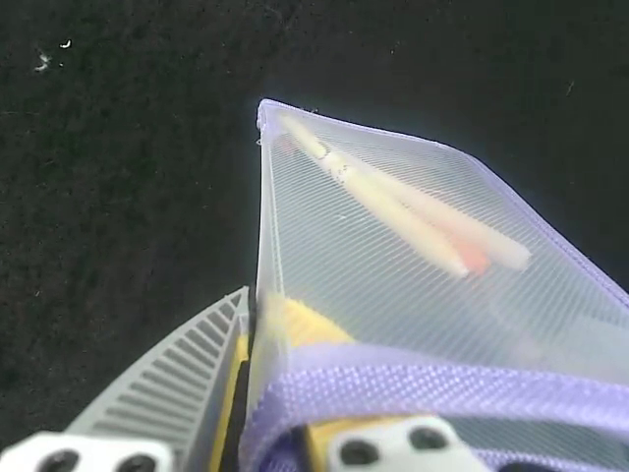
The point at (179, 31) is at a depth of 253 mm.
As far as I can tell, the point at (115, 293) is 255 mm from the camera.
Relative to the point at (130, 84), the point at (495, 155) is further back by 44 mm.
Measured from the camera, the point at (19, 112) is 241 mm away.
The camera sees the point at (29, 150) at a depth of 243 mm.
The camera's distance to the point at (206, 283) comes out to 263 mm.
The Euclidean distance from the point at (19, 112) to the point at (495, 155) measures 284 mm.
